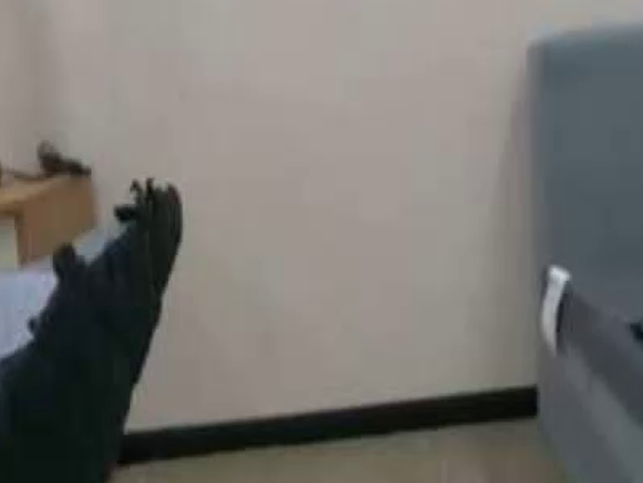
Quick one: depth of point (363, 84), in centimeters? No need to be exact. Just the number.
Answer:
148
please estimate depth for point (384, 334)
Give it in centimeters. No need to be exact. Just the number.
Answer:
154
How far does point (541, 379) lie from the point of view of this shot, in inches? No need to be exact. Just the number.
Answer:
56
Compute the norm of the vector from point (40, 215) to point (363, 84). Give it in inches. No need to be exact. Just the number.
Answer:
23
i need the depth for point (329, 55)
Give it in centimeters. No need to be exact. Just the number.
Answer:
148
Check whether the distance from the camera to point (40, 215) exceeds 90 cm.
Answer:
Yes.
